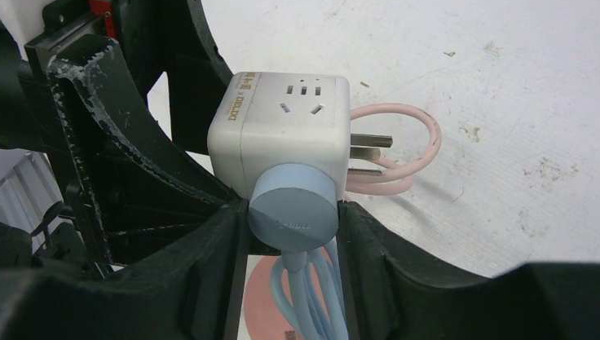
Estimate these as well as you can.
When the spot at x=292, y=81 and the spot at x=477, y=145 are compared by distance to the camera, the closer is the spot at x=292, y=81.
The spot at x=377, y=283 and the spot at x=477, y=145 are 28 cm apart.
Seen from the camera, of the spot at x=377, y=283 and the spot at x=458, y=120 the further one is the spot at x=458, y=120.
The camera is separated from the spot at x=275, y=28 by 48 cm.
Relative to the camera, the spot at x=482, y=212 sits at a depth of 29 cm.
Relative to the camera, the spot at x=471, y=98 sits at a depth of 34 cm.
